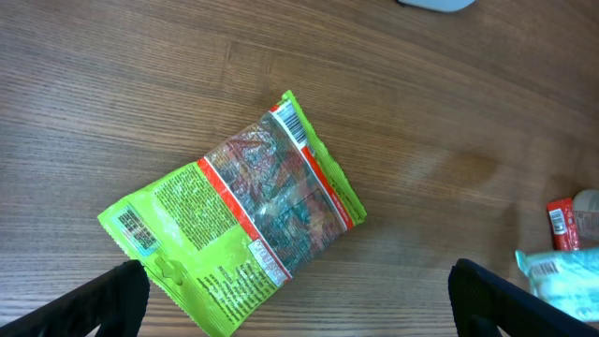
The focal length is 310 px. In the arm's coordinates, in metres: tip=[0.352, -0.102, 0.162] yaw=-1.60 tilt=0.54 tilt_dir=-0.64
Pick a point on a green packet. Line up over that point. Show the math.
Green packet: pixel (236, 219)
Where the gripper would land: (234, 207)
Error right in the image: about 0.001 m
Error up in the image: about -0.010 m
Image right, in the arm's axes = (cos(yaw), sin(yaw)) = (cos(-1.60), sin(-1.60)) = (-0.029, -1.000)
Image up, in the arm's axes = (-sin(yaw), cos(yaw)) = (1.000, -0.029)
Move = error right * image right + error up * image up = 0.001 * (-0.029, -1.000) + (-0.010) * (1.000, -0.029) = (-0.010, -0.001) m
New position = tip + move = (0.352, -0.102) + (-0.010, -0.001) = (0.342, -0.103) m
Distance to move = sqrt((-0.010)^2 + (-0.001)^2) = 0.010 m
Lined up already (within 0.02 m)? 0.010 < 0.02, so yes
